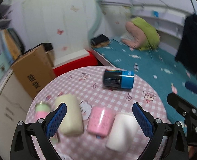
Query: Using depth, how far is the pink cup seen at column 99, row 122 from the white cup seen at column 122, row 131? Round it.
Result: I get 6 cm.
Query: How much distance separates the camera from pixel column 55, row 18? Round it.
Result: That's 102 cm.
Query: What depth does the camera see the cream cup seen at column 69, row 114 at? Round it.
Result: I'd say 19 cm.
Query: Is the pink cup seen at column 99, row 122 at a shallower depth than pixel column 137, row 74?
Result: Yep
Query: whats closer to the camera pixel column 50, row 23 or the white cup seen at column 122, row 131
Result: I'd say the white cup seen at column 122, row 131.
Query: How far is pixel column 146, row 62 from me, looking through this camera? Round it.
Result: Pixel column 146, row 62 sits about 92 cm away.
